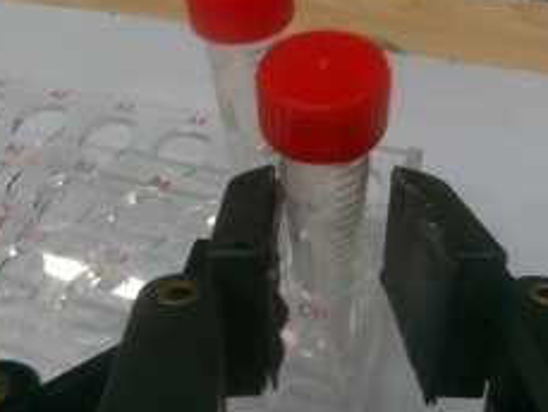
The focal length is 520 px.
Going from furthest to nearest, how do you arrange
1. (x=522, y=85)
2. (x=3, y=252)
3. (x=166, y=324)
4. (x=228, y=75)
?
(x=522, y=85) > (x=3, y=252) > (x=228, y=75) > (x=166, y=324)

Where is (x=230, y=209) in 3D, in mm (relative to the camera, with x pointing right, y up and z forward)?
(-7, 0, 83)

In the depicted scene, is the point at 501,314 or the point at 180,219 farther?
the point at 180,219

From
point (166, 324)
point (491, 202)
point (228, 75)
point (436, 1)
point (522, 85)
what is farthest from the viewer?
point (436, 1)

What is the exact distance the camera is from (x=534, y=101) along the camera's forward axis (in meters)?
0.242

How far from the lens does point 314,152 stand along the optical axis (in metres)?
0.068

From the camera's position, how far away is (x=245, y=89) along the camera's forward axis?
0.360ft

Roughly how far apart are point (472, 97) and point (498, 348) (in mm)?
200

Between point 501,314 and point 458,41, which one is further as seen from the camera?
point 458,41

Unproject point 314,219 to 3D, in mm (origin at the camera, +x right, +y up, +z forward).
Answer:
(6, -2, 81)

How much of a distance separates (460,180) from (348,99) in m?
0.163

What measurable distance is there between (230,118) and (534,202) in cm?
14.9

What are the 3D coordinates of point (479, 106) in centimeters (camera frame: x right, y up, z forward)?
(9.8, 4.7, 24.4)

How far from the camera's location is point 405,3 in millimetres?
329

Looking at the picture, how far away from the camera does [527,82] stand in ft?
0.823

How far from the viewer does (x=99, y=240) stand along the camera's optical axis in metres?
0.132

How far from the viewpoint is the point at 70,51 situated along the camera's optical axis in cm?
29.4

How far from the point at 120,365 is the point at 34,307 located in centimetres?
7.7

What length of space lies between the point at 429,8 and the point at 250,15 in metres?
0.271

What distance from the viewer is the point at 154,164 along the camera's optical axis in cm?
14.5

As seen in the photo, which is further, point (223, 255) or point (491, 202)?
point (491, 202)

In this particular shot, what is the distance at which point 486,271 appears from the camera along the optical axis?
71 mm

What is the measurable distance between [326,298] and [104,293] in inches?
2.18
